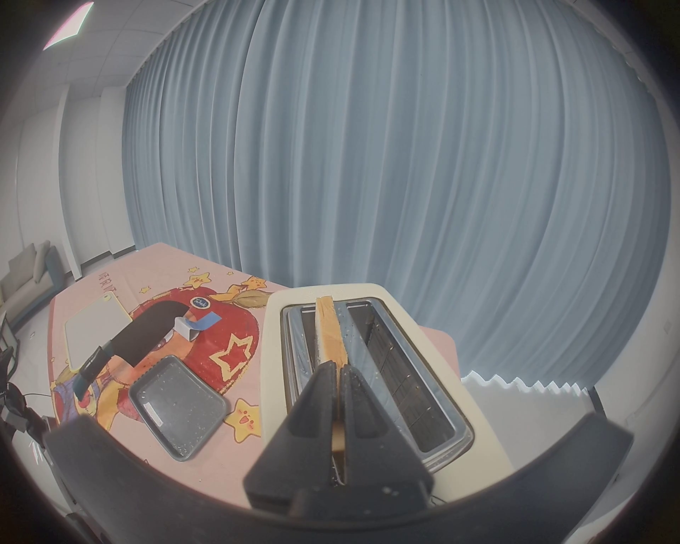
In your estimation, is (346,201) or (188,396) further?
(346,201)

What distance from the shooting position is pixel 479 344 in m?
0.88

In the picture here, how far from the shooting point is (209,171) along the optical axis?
958mm

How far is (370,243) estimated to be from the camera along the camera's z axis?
2.760 ft

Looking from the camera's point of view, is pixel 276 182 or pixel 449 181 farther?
pixel 276 182

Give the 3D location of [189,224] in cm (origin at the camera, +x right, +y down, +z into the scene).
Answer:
(-126.7, -40.0, 126.2)

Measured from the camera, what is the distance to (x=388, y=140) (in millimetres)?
628

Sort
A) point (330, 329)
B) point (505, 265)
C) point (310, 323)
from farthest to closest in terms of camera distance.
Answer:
point (505, 265) → point (310, 323) → point (330, 329)

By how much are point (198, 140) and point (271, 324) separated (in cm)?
152.4

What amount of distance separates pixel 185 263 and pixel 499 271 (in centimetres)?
127.6

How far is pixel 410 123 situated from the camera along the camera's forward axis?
1.915ft

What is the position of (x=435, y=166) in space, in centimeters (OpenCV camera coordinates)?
(37.5, -41.4, 61.2)

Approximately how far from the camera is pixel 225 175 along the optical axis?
0.92m

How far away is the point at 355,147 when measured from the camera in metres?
0.69

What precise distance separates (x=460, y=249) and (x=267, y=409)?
878 mm

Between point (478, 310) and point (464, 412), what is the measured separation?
959mm

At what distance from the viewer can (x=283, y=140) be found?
791mm

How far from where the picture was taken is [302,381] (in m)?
0.10

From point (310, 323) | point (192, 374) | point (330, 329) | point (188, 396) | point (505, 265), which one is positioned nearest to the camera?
point (330, 329)

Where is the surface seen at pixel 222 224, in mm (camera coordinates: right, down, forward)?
(-805, -323, 1116)

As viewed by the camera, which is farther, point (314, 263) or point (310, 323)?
point (314, 263)

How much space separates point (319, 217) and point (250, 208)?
1.467ft

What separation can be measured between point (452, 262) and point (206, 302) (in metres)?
0.92
